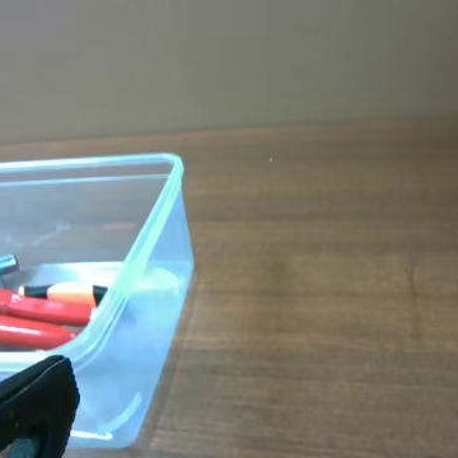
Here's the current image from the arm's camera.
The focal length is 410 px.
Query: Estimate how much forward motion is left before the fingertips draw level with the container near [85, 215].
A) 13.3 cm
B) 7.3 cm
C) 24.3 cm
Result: C
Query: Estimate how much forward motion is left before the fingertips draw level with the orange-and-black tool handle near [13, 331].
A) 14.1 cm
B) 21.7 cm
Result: A
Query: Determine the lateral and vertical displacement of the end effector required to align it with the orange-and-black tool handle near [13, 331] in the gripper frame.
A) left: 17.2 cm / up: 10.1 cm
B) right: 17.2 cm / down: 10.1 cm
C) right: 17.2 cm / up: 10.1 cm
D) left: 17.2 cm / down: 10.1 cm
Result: D
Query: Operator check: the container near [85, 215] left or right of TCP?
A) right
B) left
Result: B
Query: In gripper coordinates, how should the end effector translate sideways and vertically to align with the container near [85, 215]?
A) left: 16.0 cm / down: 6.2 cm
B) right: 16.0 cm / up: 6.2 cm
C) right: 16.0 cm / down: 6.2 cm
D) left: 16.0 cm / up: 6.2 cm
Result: A
